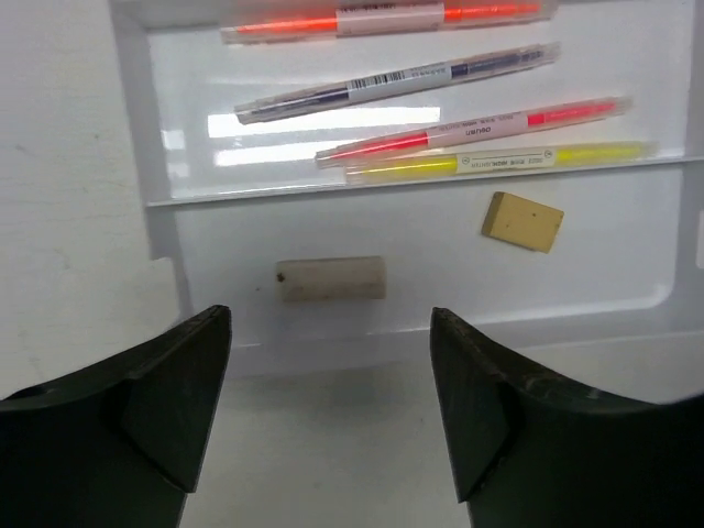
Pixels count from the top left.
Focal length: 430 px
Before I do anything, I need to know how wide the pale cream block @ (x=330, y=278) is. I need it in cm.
2.1cm
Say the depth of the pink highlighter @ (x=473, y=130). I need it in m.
0.205m
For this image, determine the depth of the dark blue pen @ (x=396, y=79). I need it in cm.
20.3cm
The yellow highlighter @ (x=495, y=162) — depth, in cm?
20.7cm
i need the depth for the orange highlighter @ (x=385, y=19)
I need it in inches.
7.7in
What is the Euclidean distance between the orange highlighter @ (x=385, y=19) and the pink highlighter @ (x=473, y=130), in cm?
6.5cm
